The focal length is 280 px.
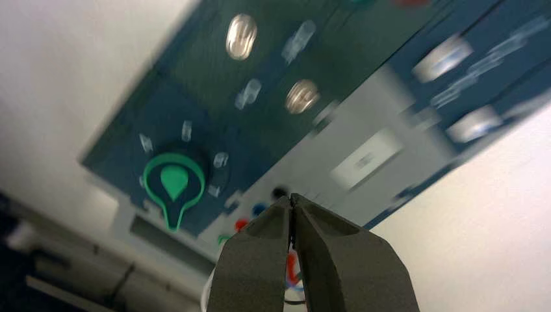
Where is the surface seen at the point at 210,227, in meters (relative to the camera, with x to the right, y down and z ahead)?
(-0.053, 0.061, 0.233)

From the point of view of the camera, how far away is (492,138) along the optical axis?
0.657 ft

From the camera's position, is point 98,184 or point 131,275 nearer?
point 98,184

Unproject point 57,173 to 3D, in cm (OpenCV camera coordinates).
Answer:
(-24.0, 2.1, 30.3)

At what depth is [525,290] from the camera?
16.59 inches

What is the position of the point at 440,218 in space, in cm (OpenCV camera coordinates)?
(21.3, 8.2, 35.0)

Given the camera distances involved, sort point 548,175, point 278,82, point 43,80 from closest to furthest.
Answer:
1. point 278,82
2. point 43,80
3. point 548,175

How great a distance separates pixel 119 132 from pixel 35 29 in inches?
5.68

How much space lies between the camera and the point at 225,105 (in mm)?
185

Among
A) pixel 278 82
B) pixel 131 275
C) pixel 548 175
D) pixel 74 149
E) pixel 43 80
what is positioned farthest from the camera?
pixel 131 275

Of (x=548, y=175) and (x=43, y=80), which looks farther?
(x=548, y=175)

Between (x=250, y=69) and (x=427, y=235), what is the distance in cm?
32.9

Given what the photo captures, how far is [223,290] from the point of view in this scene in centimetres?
6.9

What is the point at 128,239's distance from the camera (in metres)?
0.236

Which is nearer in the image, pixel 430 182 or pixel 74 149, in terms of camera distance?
pixel 430 182

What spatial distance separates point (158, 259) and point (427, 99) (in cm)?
25.5

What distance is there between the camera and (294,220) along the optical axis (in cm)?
12.2

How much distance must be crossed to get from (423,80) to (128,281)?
52.7 centimetres

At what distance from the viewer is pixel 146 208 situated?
0.221 m

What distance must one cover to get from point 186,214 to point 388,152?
167 millimetres

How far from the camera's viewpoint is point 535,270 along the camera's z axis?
40.1cm

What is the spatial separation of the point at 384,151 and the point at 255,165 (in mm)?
97

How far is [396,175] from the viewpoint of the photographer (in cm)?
21.6
